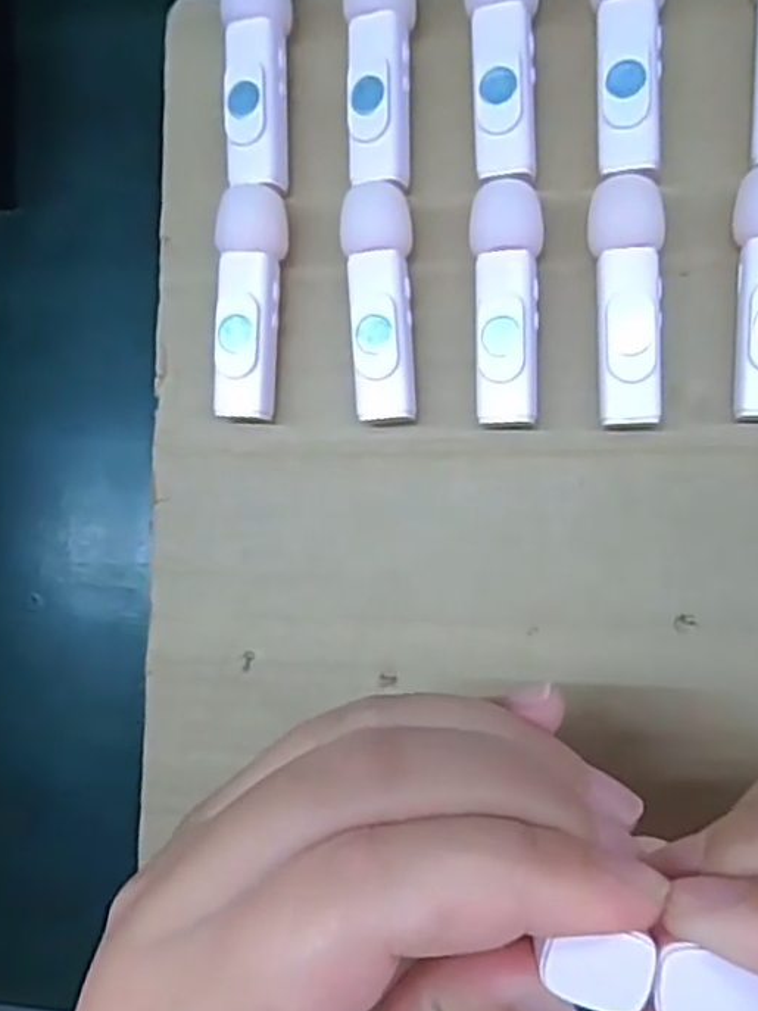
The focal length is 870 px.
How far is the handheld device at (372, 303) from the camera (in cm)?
24.1
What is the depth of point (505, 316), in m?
0.227
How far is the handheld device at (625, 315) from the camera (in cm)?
23.0
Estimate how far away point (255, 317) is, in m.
0.237
